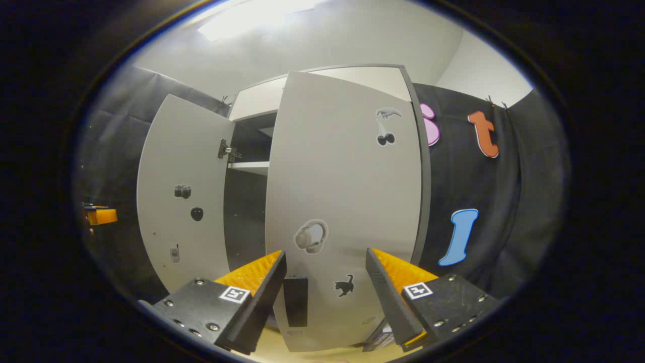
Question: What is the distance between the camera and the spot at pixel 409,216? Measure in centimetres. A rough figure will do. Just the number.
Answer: 24

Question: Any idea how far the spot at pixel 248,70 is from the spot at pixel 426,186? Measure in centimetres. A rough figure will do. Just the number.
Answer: 198

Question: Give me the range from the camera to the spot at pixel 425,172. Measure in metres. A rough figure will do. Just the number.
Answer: 0.25

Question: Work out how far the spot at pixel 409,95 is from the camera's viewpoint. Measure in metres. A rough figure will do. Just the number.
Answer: 0.28

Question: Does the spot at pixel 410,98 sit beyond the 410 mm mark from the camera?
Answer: no

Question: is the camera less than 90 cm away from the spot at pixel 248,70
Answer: no

